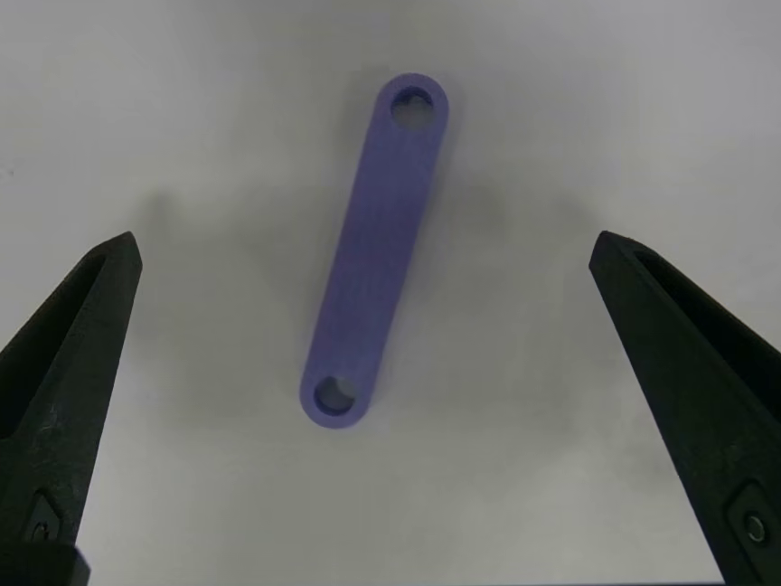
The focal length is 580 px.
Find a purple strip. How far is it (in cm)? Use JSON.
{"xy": [398, 156], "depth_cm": 13.9}
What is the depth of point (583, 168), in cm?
14.3
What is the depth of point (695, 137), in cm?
14.1
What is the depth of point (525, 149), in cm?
14.4
